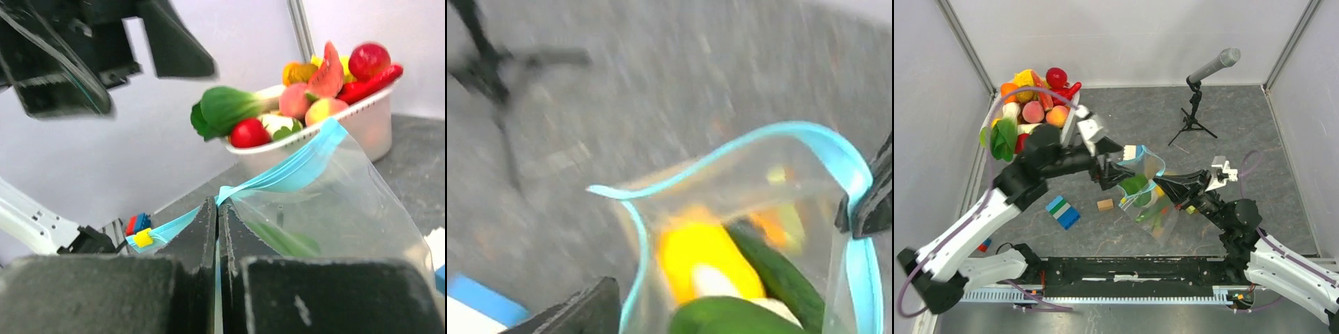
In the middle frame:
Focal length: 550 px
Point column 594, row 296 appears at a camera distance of 130 mm.
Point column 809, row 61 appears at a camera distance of 666 mm.
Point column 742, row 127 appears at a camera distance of 603 mm.
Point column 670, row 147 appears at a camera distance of 586 mm.
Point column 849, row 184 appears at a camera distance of 209 mm.
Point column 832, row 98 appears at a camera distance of 631 mm.
